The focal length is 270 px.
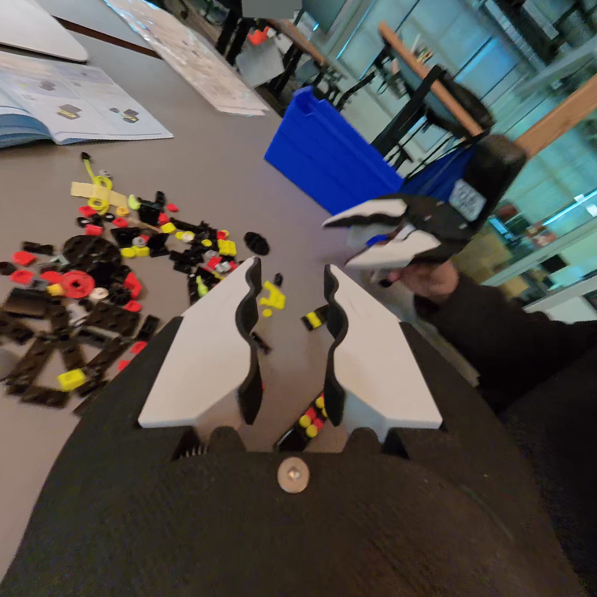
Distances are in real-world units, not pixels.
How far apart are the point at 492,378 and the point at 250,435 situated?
0.348 metres

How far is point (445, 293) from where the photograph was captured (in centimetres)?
34.3

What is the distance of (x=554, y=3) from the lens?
3.296 m

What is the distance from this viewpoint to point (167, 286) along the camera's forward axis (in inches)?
7.97

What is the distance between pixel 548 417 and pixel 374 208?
0.249 meters

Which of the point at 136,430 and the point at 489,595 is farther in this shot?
the point at 136,430

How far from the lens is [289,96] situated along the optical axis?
3.884m

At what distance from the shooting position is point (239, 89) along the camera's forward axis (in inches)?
22.21

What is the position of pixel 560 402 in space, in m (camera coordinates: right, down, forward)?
(0.233, 0.091, 0.244)

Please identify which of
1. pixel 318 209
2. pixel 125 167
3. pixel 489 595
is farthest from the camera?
pixel 318 209

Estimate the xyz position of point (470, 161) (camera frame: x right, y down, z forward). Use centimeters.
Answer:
(17.1, -13.7, 26.5)

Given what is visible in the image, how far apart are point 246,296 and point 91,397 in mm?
103

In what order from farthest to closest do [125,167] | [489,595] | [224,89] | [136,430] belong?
[224,89]
[125,167]
[136,430]
[489,595]

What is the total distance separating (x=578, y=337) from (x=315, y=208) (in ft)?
1.266

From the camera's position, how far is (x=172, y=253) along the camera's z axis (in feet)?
0.705

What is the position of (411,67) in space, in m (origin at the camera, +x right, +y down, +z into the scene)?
(0.576, -1.189, 1.344)

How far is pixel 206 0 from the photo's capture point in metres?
3.819

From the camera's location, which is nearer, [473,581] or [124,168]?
[473,581]

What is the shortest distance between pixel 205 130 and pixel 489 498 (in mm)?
456

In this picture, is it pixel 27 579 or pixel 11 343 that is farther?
pixel 11 343

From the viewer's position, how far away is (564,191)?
442.5cm

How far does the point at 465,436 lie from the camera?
0.201ft

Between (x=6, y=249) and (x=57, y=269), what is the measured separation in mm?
25
